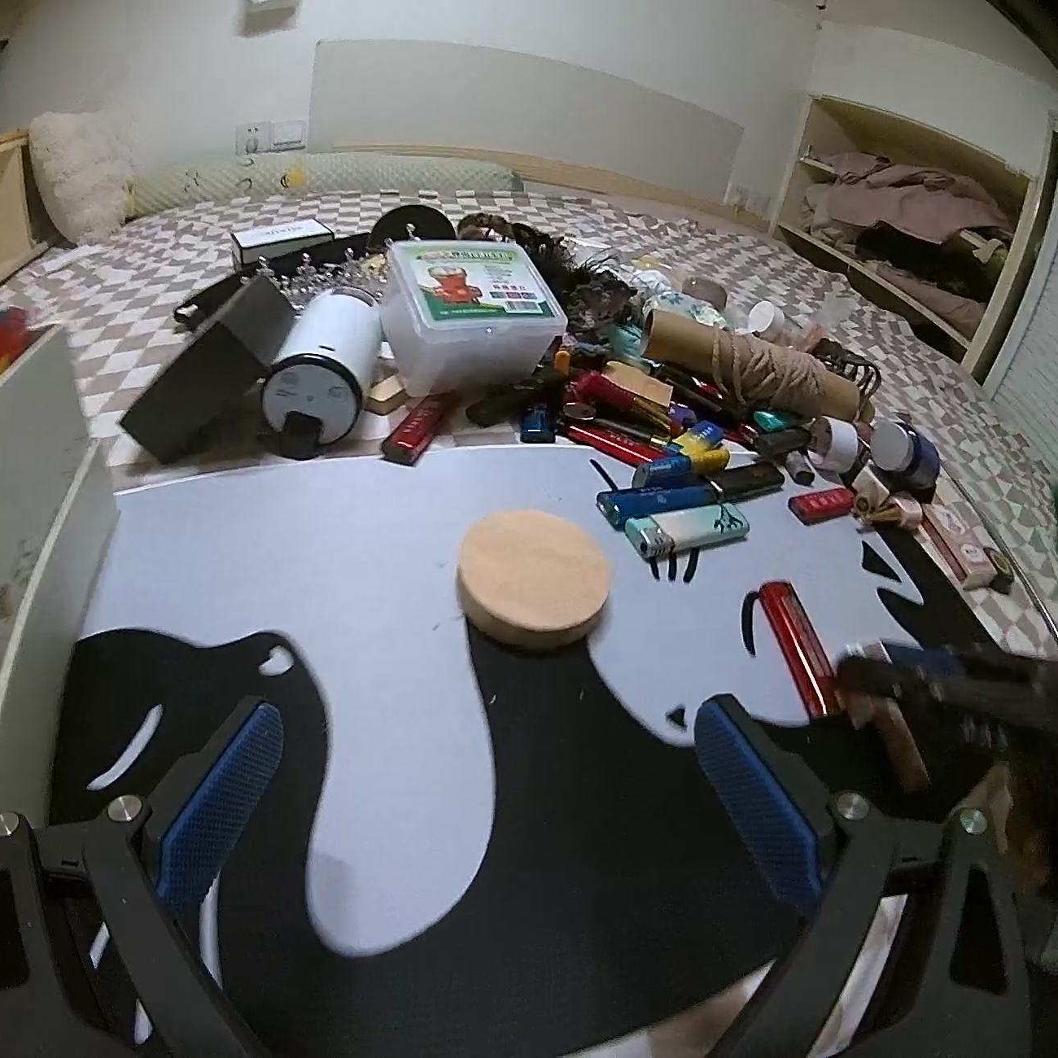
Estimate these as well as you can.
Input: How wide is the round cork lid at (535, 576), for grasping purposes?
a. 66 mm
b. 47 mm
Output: a
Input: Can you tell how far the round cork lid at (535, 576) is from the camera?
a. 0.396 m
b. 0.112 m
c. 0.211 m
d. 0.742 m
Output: c
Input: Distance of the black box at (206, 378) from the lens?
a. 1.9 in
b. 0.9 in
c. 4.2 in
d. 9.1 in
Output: d
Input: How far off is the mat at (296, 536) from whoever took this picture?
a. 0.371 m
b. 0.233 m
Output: b
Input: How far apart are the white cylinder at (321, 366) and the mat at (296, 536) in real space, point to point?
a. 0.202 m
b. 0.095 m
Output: b
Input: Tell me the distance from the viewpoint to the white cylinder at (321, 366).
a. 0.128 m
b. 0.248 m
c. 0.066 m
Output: b
